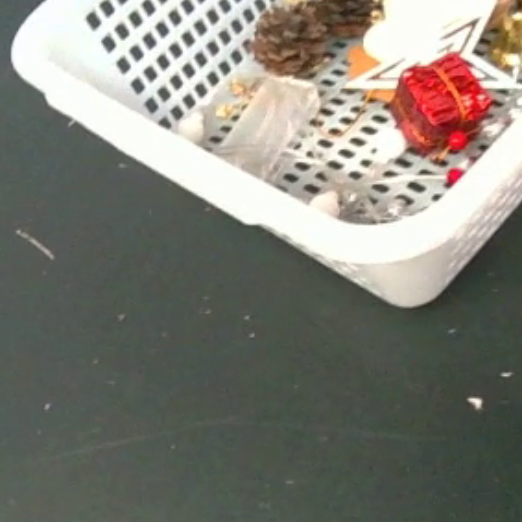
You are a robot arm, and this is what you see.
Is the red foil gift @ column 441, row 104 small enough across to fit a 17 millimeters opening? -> no
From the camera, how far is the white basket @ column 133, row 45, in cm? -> 39.5 centimeters from the camera.
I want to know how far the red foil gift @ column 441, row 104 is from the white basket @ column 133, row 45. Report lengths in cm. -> My estimate is 17.4 centimeters.
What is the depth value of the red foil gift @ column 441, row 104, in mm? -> That's 336 millimeters.
